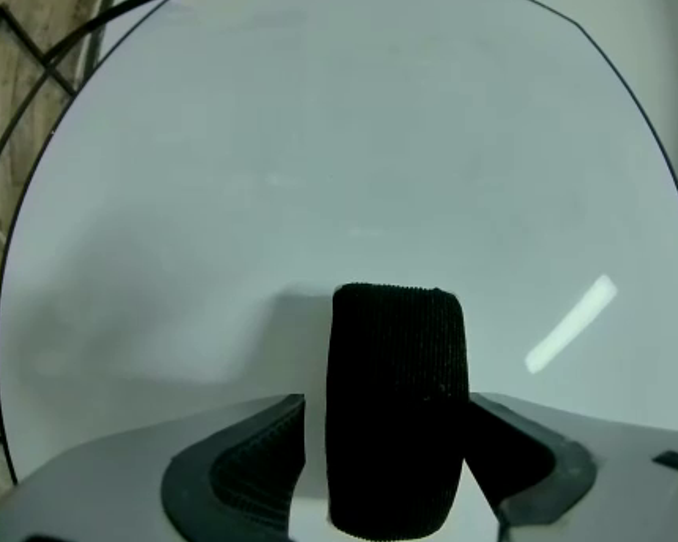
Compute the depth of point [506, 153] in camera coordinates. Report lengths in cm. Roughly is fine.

Around 14 cm

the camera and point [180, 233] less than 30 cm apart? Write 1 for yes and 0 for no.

1

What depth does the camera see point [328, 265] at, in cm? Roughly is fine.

Around 12 cm

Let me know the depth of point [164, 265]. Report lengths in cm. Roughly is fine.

Around 13 cm

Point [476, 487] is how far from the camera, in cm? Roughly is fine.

Around 9 cm

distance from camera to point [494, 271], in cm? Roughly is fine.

Around 12 cm

